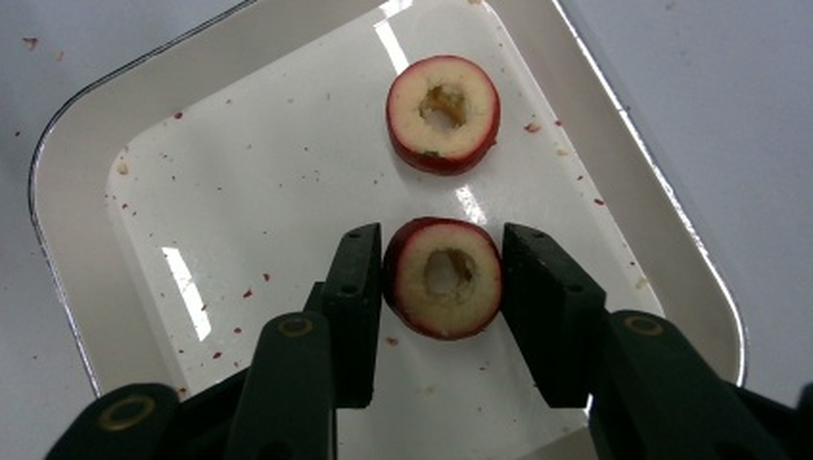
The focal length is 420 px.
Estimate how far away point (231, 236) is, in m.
0.123
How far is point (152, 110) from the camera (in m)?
0.127
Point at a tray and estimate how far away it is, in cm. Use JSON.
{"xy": [215, 161], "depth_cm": 12.6}
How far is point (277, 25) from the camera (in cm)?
12.1
